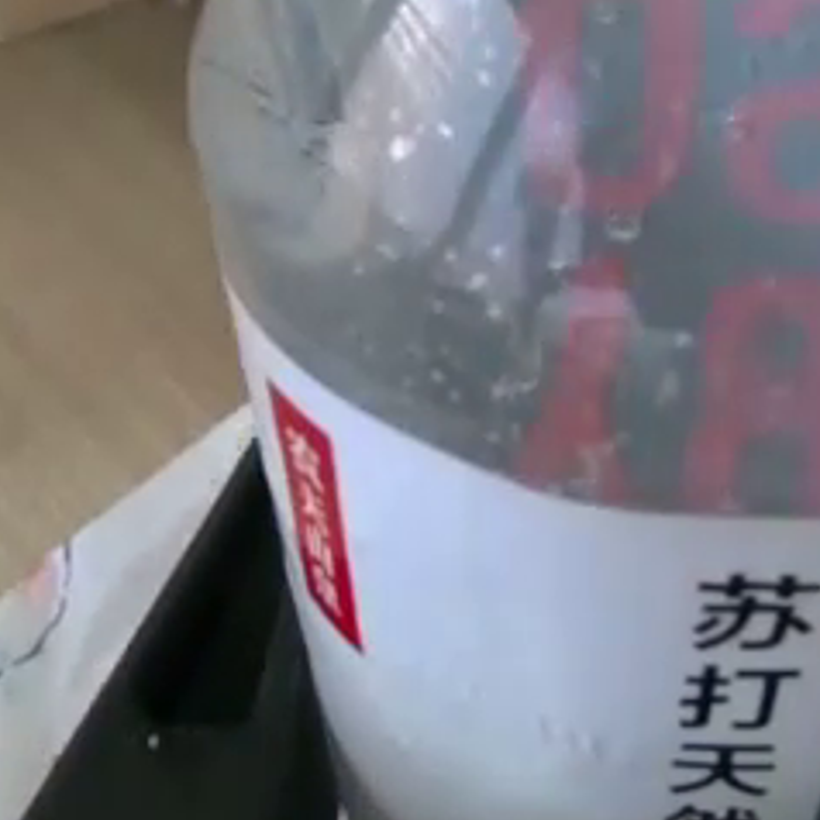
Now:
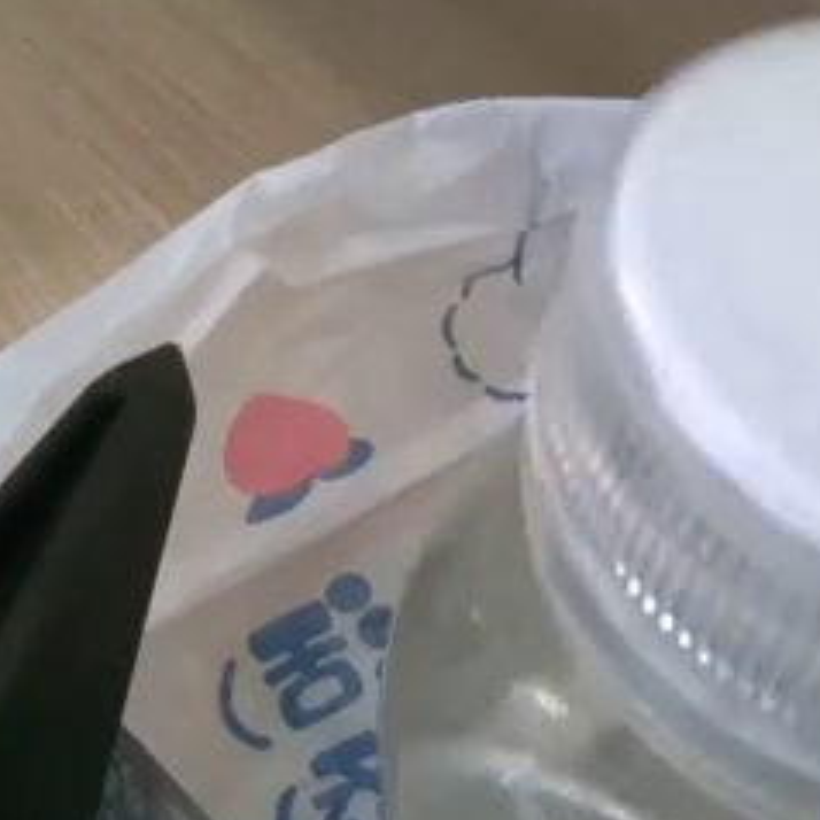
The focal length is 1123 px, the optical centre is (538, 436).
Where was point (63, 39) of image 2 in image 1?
[107, 253]
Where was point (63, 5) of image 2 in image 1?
[106, 224]
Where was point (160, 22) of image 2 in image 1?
[184, 236]
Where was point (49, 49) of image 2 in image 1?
[97, 262]
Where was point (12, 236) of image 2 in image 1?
[74, 418]
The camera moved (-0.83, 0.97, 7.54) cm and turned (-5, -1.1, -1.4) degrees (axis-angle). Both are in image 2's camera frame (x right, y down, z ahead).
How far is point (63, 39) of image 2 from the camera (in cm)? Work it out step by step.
Match in image 1: (107, 253)
Lens distortion: small
Corrected for the turn = (107, 253) rotated by (5, 1.1, 1.4) degrees = (130, 142)
Disparity in y = 142 - 39 = 103 px
Pixels from centre = 142 - 436 = -294 px
Depth = (focal length · move down - pixels from centre · move ahead) / disparity = (1123 · 0.97 - (-294) · 7.54) / 103 = (1089.31 - (-2216.76)) / 103 = 3306.07 / 103 = 32.1 cm
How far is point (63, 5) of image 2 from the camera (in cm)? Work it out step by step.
Match in image 1: (106, 224)
Lens distortion: small
Corrected for the turn = (106, 224) rotated by (5, 1.1, 1.4) degrees = (128, 112)
Disparity in y = 112 - 5 = 107 px
Pixels from centre = 112 - 436 = -324 px
Depth = (focal length · move down - pixels from centre · move ahead) / disparity = (1123 · 0.97 - (-324) · 7.54) / 107 = (1089.31 - (-2442.96)) / 107 = 3532.27 / 107 = 33.0 cm
